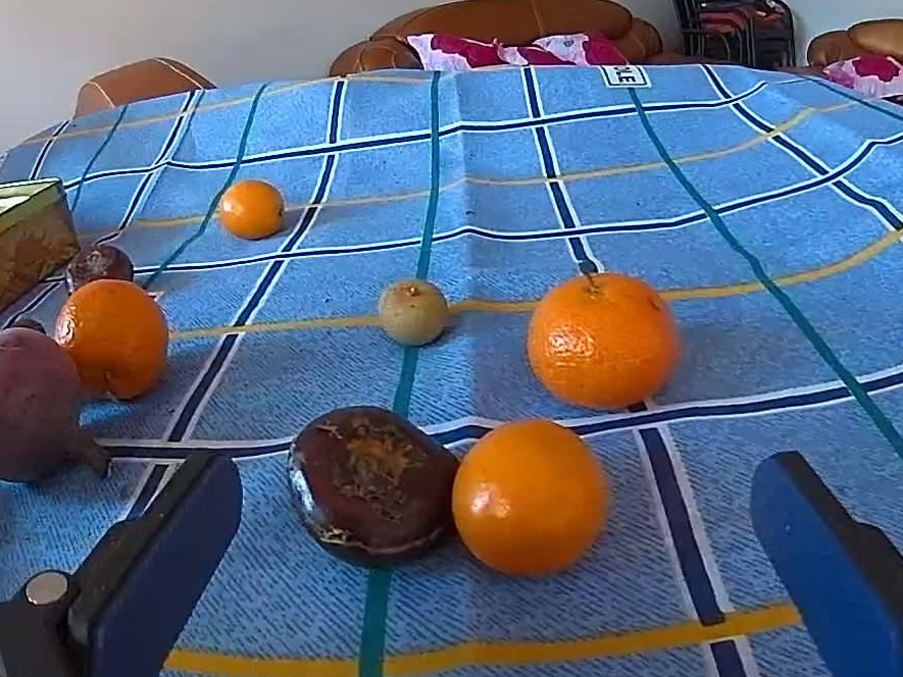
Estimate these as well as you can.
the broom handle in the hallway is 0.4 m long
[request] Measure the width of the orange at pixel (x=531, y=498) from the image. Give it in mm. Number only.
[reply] 35
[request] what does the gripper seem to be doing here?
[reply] picking up fruit
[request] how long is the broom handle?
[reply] 0.4 m
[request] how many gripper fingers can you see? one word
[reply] two
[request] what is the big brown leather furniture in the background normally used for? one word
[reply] sitting
